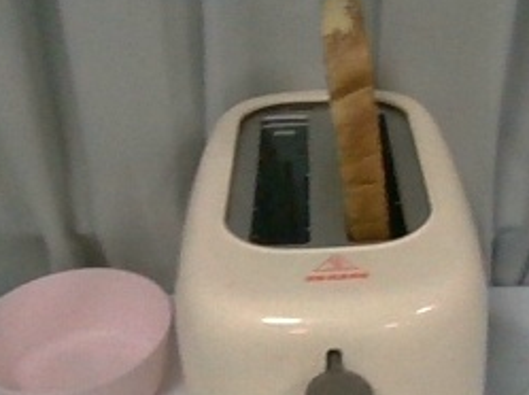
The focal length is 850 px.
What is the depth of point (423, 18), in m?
0.448
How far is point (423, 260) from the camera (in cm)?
33.1
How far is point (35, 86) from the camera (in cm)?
47.3
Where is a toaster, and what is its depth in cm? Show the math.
Pixel: (328, 332)
Edges: (177, 339), (485, 339)
Apparent span = 485 - 177 = 308 px
True span ≈ 12.1 cm
Depth = focal length · true span / apparent span = 850 · 12.1 / 308 = 33.4 cm
